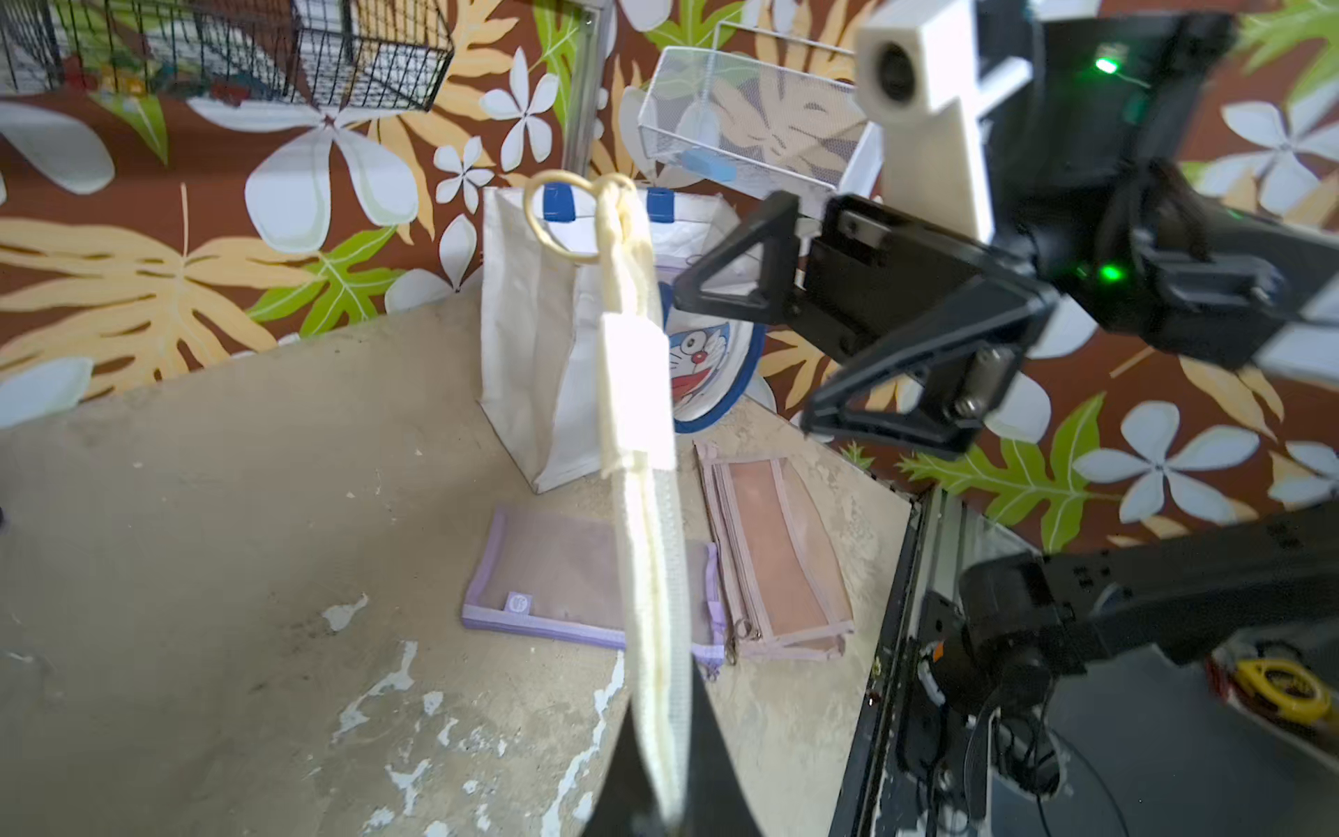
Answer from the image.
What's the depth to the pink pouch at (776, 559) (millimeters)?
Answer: Looks like 490 mm.
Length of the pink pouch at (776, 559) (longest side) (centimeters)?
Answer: close to 21 cm
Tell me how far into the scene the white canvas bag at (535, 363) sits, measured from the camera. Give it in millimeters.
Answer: Around 467 mm.
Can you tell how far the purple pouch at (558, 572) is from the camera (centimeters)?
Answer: Around 43 cm.
